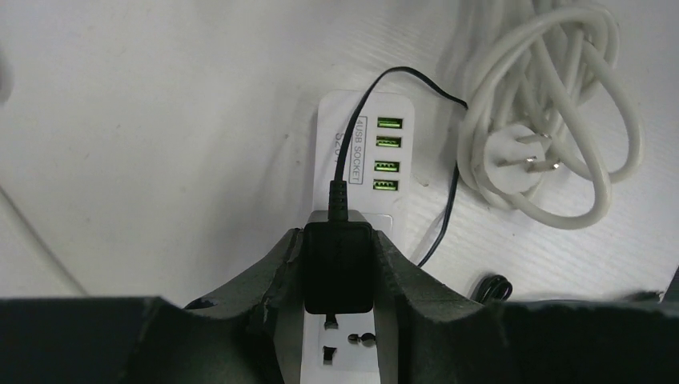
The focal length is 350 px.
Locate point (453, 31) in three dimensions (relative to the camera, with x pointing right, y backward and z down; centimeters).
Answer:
(6.5, -20.4, -9.7)

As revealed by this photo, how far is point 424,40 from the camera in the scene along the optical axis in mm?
203

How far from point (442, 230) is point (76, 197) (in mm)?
210

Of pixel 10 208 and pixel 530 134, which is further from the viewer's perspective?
pixel 10 208

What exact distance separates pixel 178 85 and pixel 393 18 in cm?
12.8

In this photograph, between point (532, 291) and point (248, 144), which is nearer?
point (248, 144)

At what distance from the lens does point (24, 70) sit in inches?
7.22

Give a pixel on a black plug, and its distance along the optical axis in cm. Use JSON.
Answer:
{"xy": [338, 268], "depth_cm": 12.4}

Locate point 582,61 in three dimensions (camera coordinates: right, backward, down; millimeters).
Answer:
(131, -189, -74)

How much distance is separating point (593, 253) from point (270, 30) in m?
0.24

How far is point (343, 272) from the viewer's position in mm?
124

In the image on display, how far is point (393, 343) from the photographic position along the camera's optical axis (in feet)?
0.23

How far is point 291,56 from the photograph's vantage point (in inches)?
7.74

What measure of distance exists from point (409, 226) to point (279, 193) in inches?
3.14

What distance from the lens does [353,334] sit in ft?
0.59

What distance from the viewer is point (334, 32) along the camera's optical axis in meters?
0.20

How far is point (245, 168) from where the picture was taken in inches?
7.81
